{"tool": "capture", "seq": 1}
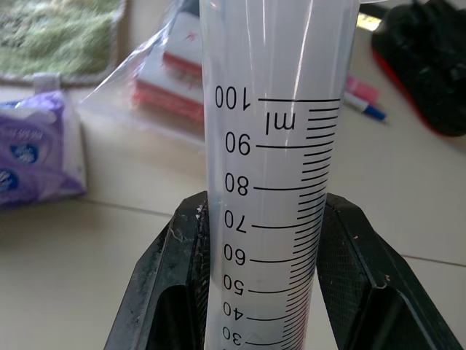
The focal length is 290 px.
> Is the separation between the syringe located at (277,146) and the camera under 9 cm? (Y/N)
Y
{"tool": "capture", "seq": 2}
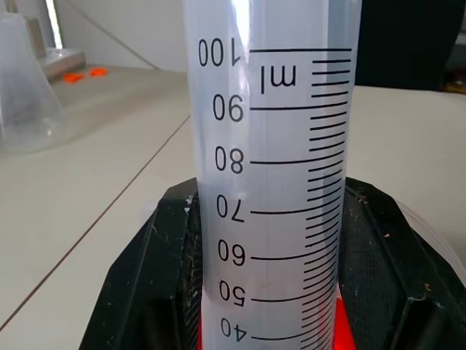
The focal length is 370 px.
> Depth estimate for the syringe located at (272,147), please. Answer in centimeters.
Roughly 6.9 cm from the viewpoint.
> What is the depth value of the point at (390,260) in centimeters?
I'd say 6.4 cm.
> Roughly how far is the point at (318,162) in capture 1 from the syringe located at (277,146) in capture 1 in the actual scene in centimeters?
Just about 1.2 cm.
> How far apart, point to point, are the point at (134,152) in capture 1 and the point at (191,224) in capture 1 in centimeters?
~25.9 cm
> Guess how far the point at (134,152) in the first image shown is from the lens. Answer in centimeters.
Estimated at 31.1 cm.
